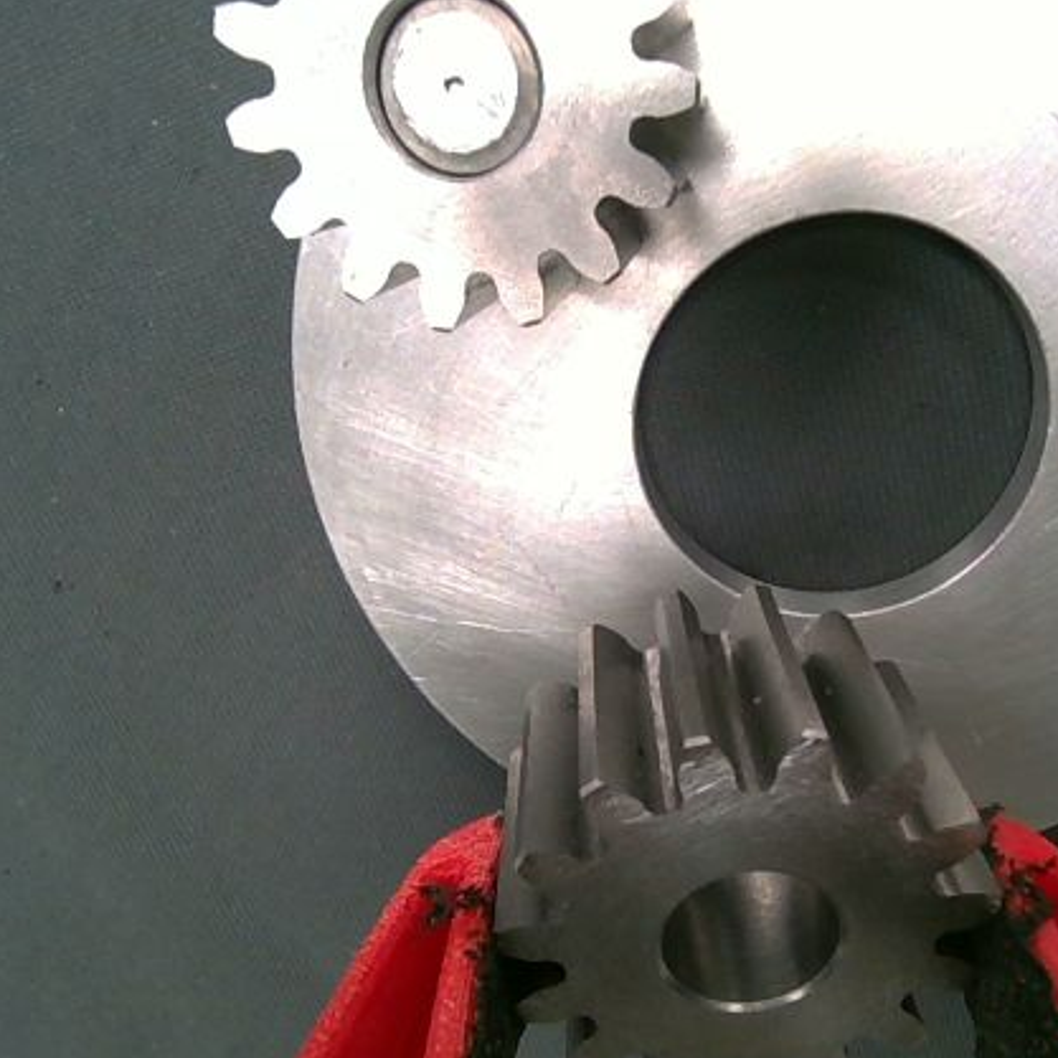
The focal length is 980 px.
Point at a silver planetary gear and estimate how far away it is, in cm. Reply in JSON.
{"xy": [744, 833], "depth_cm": 7.6}
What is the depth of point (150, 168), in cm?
11.9
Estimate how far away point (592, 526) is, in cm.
12.7
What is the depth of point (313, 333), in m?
0.118
